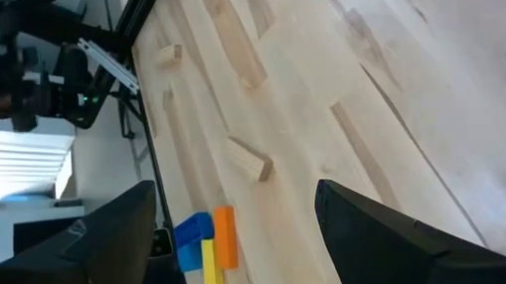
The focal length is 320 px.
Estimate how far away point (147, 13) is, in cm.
64.8
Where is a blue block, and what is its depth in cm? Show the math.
Pixel: (196, 229)
Endpoints: (190, 216), (196, 241)
Size in the image = √((196 - 190)² + (241 - 216)²) = 26 px
Actual size ≈ 3.4 cm
Distance from the camera = focal length × actual size / size in the image = 320 × 3.4 / 26 = 41.8 cm
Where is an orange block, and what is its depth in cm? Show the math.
Pixel: (225, 213)
Endpoints: (223, 206), (228, 268)
Size in the image = √((228 - 223)² + (268 - 206)²) = 62 px
Actual size ≈ 7.3 cm
Distance from the camera = focal length × actual size / size in the image = 320 × 7.3 / 62 = 37.7 cm
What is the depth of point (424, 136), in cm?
23.5
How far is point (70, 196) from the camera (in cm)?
413.1
